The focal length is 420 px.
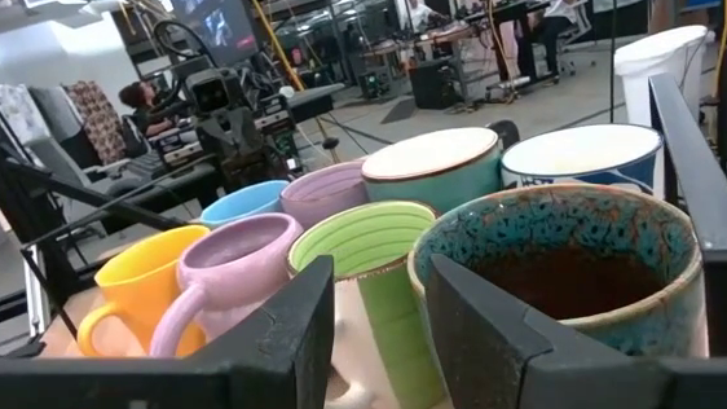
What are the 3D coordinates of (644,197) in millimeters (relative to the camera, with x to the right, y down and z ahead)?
(111, -3, 170)

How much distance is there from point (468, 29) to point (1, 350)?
4.694 m

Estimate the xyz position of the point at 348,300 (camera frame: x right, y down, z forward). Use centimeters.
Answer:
(-0.7, 4.5, 19.6)

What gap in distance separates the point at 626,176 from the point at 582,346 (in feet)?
0.612

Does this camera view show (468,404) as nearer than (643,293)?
Yes

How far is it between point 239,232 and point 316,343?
0.802 feet

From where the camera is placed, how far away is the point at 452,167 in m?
0.253

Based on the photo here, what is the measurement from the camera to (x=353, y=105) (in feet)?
18.724

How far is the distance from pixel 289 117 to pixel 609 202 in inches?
18.75

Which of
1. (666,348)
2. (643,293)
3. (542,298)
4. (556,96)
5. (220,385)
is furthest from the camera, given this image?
(556,96)

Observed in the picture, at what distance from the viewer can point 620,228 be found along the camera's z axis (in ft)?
0.593

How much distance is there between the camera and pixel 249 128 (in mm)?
557

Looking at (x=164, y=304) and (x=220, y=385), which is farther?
(x=164, y=304)

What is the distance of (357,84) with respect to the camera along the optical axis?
546.6 centimetres

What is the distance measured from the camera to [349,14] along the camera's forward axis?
4.987 metres

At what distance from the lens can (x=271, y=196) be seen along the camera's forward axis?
40.6cm

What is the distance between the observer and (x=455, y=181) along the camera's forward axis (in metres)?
0.251

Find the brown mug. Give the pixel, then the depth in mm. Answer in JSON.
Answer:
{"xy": [555, 267], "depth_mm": 203}
